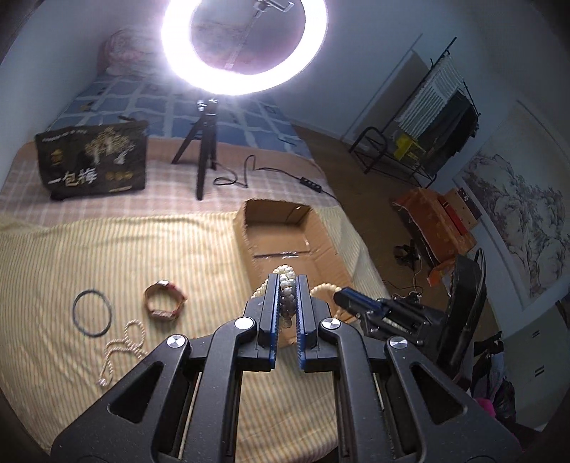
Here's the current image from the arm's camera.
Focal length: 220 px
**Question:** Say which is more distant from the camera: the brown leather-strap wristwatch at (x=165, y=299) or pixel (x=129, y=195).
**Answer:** pixel (x=129, y=195)

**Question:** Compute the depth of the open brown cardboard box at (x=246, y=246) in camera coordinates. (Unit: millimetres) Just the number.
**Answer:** 344

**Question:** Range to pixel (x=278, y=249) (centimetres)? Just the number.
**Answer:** 43.5

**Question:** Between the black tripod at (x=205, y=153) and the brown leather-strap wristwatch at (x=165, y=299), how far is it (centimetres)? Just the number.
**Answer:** 27.8

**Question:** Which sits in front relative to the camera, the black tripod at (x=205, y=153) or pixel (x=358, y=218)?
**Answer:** black tripod at (x=205, y=153)

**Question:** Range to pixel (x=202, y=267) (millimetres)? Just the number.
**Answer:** 345

